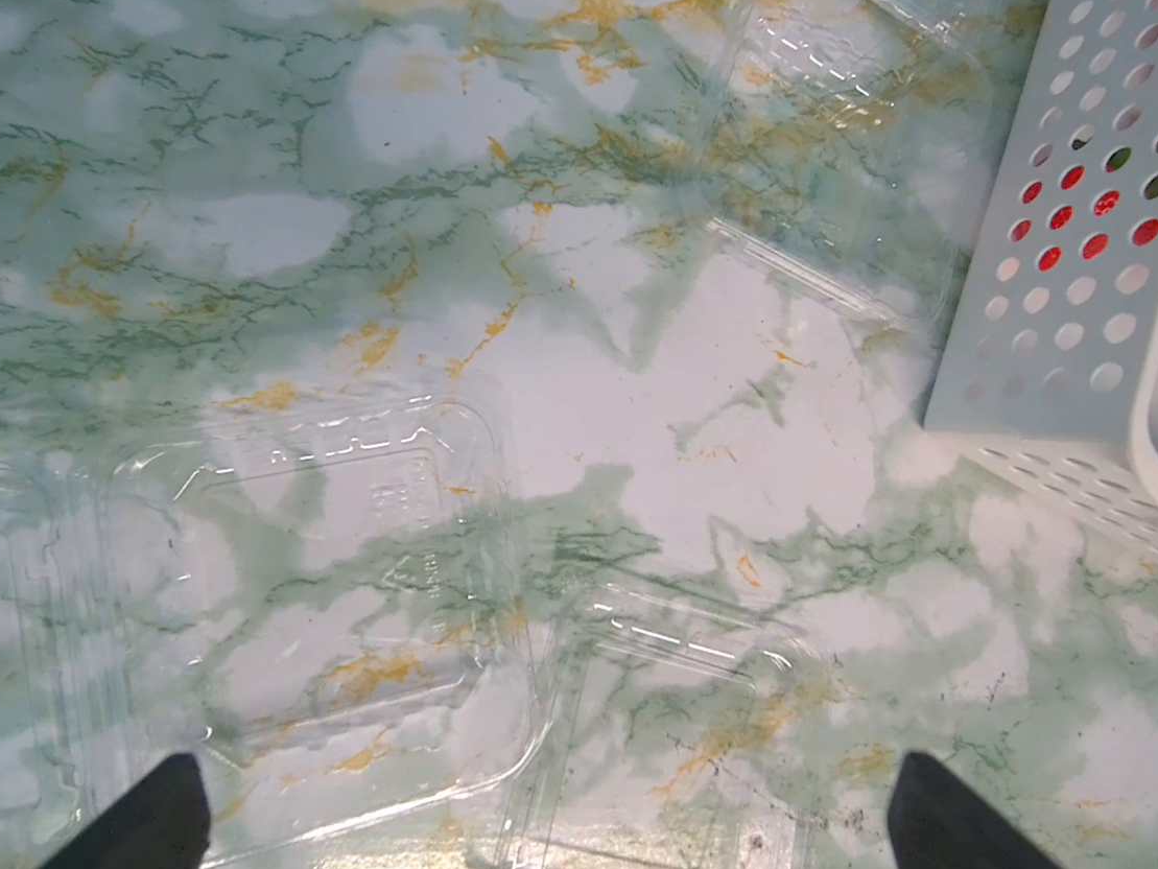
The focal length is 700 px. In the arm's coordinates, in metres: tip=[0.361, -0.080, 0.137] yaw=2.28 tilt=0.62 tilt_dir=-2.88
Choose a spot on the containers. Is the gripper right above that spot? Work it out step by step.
Containers: pixel (344, 587)
Going straight down, the gripper lands at: (414, 609)
Offset right in the picture ≈ -0.021 m
Offset up in the picture ≈ 0.008 m
Picture right, in the arm's axes = (cos(yaw), sin(yaw)) = (cos(2.28), sin(2.28)) = (-0.651, 0.759)
Picture up, in the arm's axes = (-sin(yaw), cos(yaw)) = (-0.759, -0.651)
Move = offset right · picture right + offset up · picture up = -0.021 · (-0.651, 0.759) + 0.008 · (-0.759, -0.651) = (0.008, -0.021) m
Target = tip + move = (0.361, -0.080) + (0.008, -0.021) = (0.369, -0.101) m
Length of the move = √(0.008² + (-0.021)²) = 0.022 m
Lined up (within 0.02 m)? 0.022 ≥ 0.02, so no
